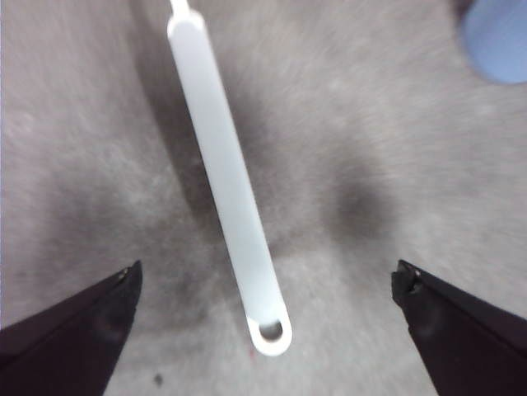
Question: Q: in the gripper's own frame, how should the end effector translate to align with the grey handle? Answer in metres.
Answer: left: 0.022, up: 0.021

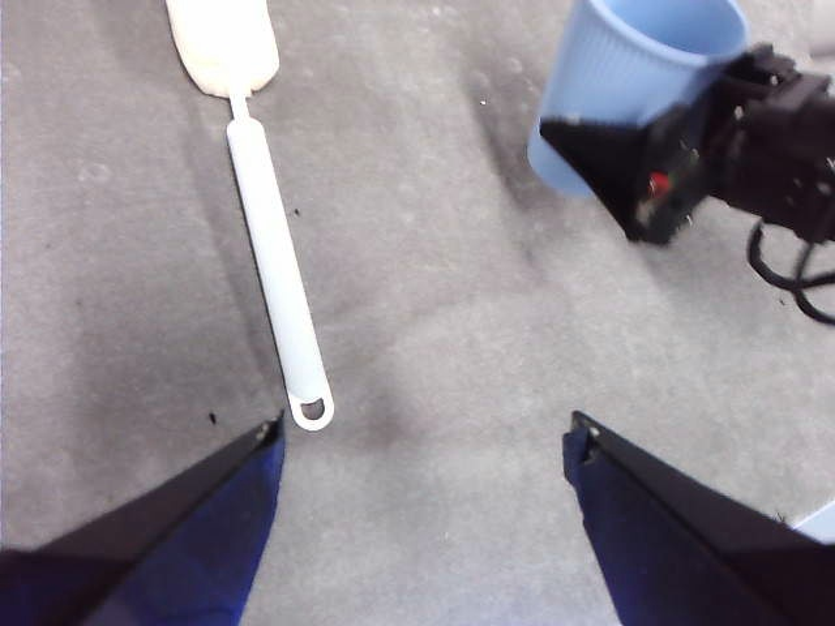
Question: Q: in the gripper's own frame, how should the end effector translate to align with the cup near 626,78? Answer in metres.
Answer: right: 0.091, up: 0.077

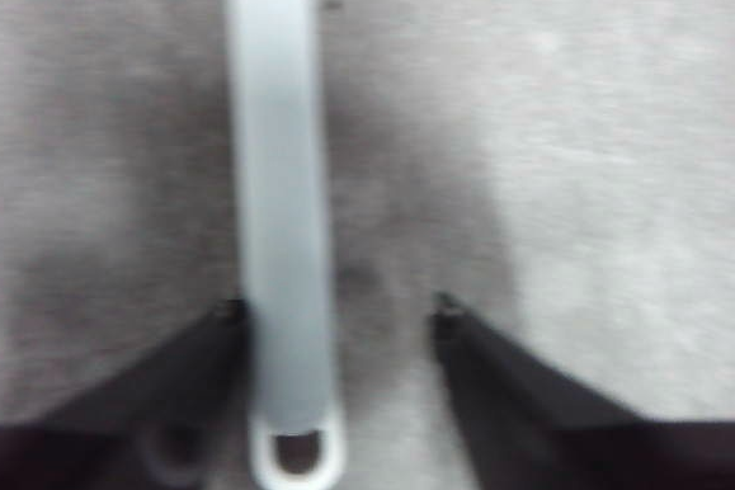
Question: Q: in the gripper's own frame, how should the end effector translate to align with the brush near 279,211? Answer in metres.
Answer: left: 0.013, up: 0.025

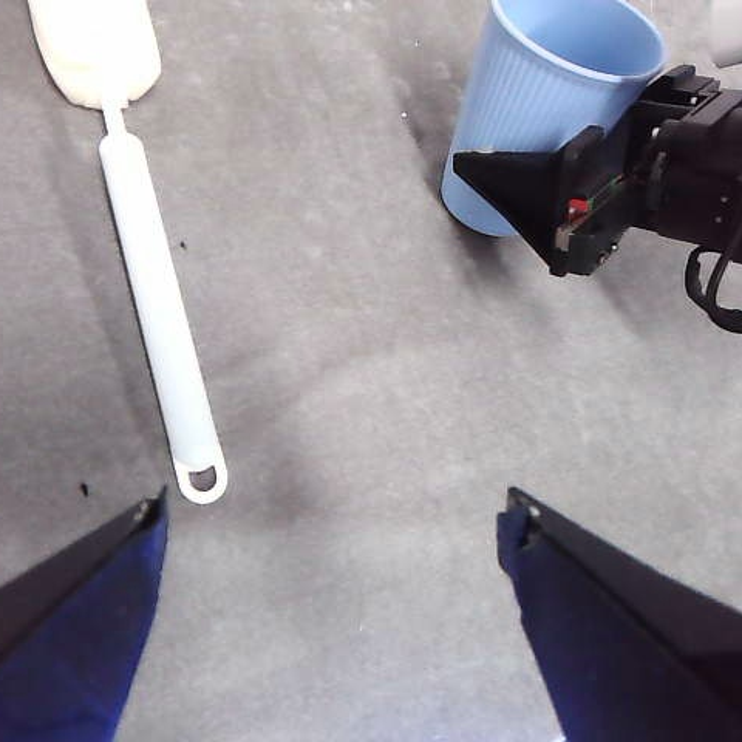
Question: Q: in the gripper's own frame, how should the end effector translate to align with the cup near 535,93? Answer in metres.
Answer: right: 0.087, up: 0.078

